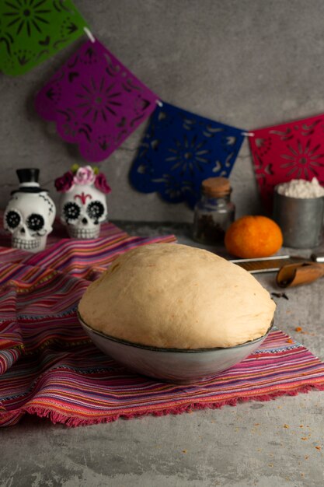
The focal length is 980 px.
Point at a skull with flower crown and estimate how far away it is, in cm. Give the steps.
Pixel: (83, 201)
Edges: (81, 167), (84, 238)
Apparent span = √((84 - 81)² + (238 - 167)²) = 71 px
Physical span ≈ 10.4 cm
Depth = focal length · physical span / apparent span = 980 · 10.4 / 71 = 143.5 cm
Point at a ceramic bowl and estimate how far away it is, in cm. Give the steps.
Pixel: (171, 358)
Edges: (93, 342), (252, 352)
Apparent span = √((252 - 93)² + (352 - 342)²) = 159 px
Physical span ≈ 16.6 cm
Depth = focal length · physical span / apparent span = 980 · 16.6 / 159 = 102.3 cm
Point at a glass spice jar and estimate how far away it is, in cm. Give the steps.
Pixel: (214, 211)
Edges: (207, 243), (220, 177)
Apparent span = √((220 - 207)² + (243 - 177)²) = 67 px
Physical span ≈ 10.3 cm
Depth = focal length · physical span / apparent span = 980 · 10.3 / 67 = 150.7 cm
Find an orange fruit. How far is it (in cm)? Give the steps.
Pixel: (253, 237)
Edges: (224, 239), (281, 235)
Apparent span = √((281 - 224)² + (239 - 235)²) = 57 px
Physical span ≈ 8.2 cm
Depth = focal length · physical span / apparent span = 980 · 8.2 / 57 = 141.0 cm
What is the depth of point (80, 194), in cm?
143.6
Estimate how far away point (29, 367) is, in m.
1.114
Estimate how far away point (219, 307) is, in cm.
102.3
